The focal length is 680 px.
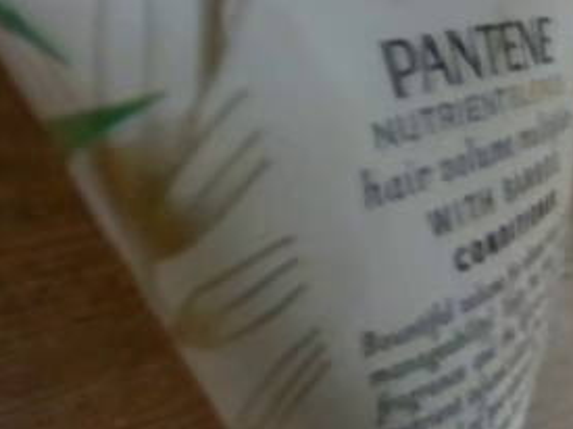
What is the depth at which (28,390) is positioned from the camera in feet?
0.410

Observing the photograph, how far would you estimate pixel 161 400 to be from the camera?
0.133m

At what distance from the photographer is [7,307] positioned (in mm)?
121

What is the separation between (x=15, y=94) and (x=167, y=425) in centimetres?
6.5

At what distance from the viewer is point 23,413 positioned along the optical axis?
0.126 m

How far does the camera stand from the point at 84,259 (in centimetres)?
12.3

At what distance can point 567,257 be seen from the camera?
160 mm

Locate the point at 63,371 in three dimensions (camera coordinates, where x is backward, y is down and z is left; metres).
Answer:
(-0.126, 0.028, 0.038)

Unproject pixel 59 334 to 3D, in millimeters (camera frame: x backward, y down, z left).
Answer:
(-124, 21, 38)

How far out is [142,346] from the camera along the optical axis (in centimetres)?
13.0

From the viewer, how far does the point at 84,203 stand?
12.1 centimetres

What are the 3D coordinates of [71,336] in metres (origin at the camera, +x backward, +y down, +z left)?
(-0.125, 0.021, 0.036)

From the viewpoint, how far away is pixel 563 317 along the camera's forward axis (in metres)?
0.164
